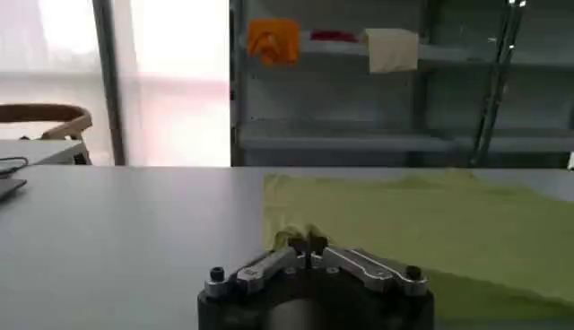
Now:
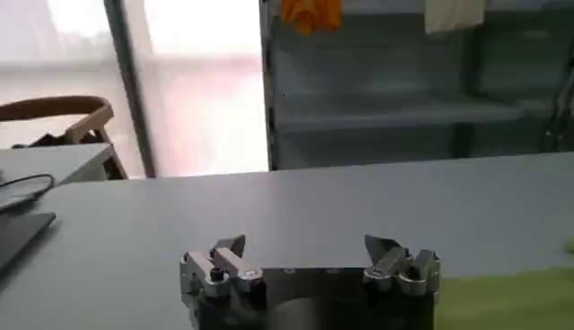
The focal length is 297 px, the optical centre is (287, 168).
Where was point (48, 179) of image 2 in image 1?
[23, 161]
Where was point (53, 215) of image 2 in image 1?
[23, 181]
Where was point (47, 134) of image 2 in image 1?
[24, 136]
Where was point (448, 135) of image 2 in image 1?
[400, 164]
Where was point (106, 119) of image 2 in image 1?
[84, 127]
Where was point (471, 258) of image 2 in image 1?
[332, 221]
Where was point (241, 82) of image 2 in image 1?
[216, 104]
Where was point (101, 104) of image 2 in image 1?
[81, 114]
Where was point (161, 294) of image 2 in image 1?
[100, 229]
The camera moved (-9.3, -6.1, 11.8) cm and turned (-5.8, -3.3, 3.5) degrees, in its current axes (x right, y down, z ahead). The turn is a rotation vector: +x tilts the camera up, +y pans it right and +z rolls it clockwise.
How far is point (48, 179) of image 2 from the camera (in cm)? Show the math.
In image 1: (23, 161)
Lens distortion: small
Without the rotation = (23, 161) rotated by (5.8, 3.3, -3.5) degrees = (50, 147)
Disparity in y = 147 − 179 = -32 px
Pixels from centre = 147 − 168 = -21 px
Depth = (focal length × move down − pixels from centre × move ahead) / disparity = (297 × (-6.1) − (-21) × 11.8) / (-32) = (-1811.7 − (-247.8)) / (-32) = -1563.9 / (-32) = 48.9 cm
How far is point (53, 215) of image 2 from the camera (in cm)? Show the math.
In image 1: (23, 181)
Lens distortion: small
Without the rotation = (23, 181) rotated by (5.8, 3.3, -3.5) degrees = (53, 166)
Disparity in y = 166 − 215 = -49 px
Pixels from centre = 166 − 168 = -2 px
Depth = (focal length × move down − pixels from centre × move ahead) / disparity = (297 × (-6.1) − (-2) × 11.8) / (-49) = (-1811.7 − (-23.6)) / (-49) = -1788.1 / (-49) = 36.5 cm
